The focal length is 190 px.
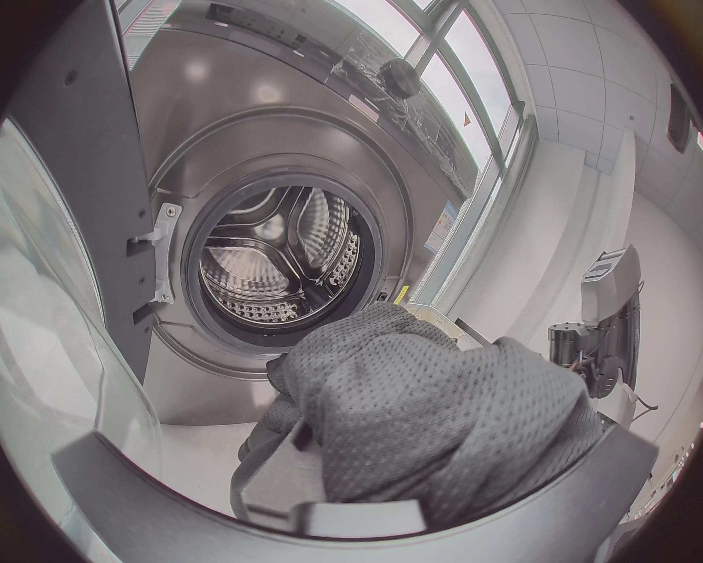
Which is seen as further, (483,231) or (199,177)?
(483,231)

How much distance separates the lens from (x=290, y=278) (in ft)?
1.914

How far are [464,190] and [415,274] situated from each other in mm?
215

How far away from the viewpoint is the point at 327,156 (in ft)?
0.694

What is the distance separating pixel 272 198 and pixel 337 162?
11.54 inches

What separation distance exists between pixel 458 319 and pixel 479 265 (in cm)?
68.4

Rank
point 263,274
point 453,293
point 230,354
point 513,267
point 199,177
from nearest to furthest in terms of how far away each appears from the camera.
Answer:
point 199,177
point 230,354
point 263,274
point 513,267
point 453,293

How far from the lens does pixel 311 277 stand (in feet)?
2.041

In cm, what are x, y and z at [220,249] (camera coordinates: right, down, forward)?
(-35.2, -8.5, 45.0)

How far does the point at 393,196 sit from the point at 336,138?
12.7 cm

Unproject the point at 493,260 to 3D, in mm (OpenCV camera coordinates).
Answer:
(1515, -222, 1742)

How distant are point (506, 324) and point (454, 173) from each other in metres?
2.114

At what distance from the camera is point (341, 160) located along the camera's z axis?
0.728ft

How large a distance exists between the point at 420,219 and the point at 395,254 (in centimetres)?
8.1

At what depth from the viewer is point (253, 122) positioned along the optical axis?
15.0 cm

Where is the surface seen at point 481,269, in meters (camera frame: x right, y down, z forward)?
(1.429, -0.123, 1.838)

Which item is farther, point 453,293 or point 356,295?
point 453,293

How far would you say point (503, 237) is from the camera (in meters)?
1.654

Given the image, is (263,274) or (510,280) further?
(510,280)

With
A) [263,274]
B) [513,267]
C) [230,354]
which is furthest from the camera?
[513,267]

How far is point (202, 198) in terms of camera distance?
0.545 feet

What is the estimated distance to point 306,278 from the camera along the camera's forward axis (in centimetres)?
61.2

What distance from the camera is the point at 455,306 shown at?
82.59 inches
